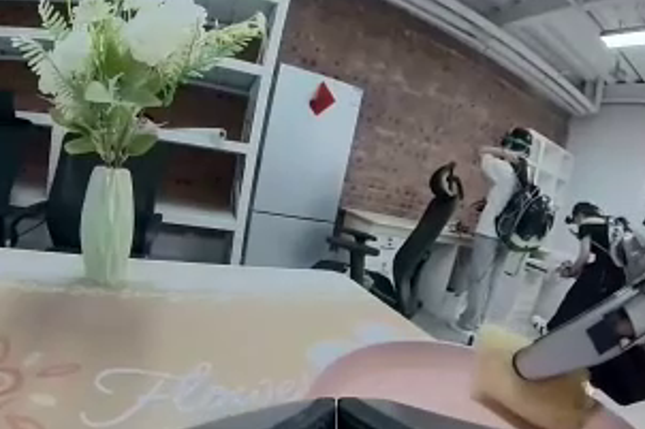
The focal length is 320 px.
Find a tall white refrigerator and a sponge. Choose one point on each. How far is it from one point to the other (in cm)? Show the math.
Tall white refrigerator: at (312, 114), depth: about 175.4 cm
Sponge: at (554, 406), depth: about 20.0 cm
Difference in the image plane: about 90.1 cm
Depth difference = 175.4 - 20.0 = 155.4 cm
Distance = sqrt(difference in the image plane^2 + depth difference^2) = sqrt(90.1^2 + 155.4^2) = 179.6 cm
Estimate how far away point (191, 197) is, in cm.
209.1
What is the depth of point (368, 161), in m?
2.632
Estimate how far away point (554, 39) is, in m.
2.537
